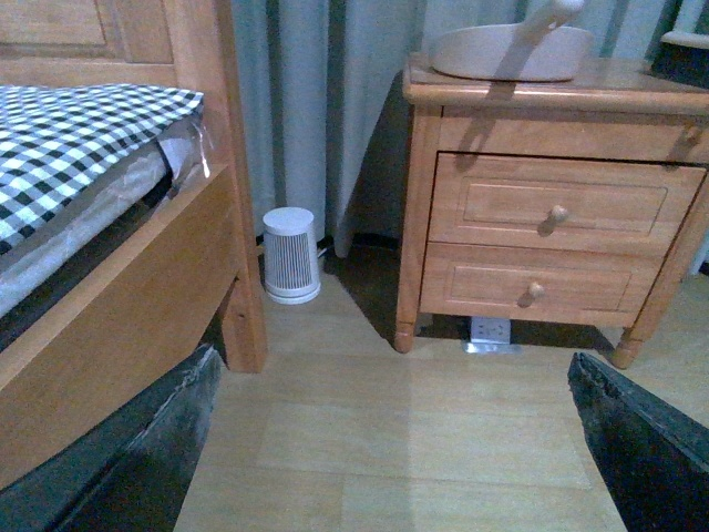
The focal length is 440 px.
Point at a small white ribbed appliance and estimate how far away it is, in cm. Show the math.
Position in the image: (291, 254)
Endpoints: (290, 207), (293, 303)
Size in pixels = √((293 − 290)² + (303 − 207)²) = 96 px
True size ≈ 20.9 cm
Distance = focal length × true size / size in pixels = 440 × 20.9 / 96 = 95.8 cm
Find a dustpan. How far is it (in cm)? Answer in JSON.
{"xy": [510, 50], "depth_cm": 57.9}
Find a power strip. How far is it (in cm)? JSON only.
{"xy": [487, 333], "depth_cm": 89.8}
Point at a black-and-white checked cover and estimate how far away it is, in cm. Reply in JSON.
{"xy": [68, 143], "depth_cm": 34.4}
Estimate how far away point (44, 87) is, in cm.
51.7
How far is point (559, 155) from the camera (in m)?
0.629
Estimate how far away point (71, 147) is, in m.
0.341
